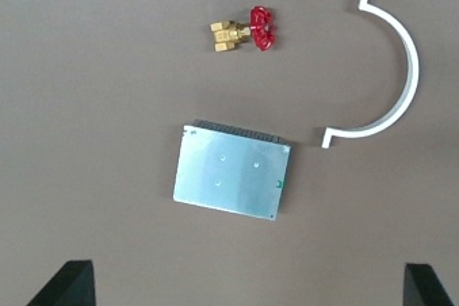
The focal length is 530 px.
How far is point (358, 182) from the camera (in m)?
0.674
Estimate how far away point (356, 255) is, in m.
0.692
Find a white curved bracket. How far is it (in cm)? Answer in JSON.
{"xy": [410, 84], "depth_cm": 62.7}
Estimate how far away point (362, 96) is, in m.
0.653
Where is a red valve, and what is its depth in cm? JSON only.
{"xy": [260, 16], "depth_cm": 60.1}
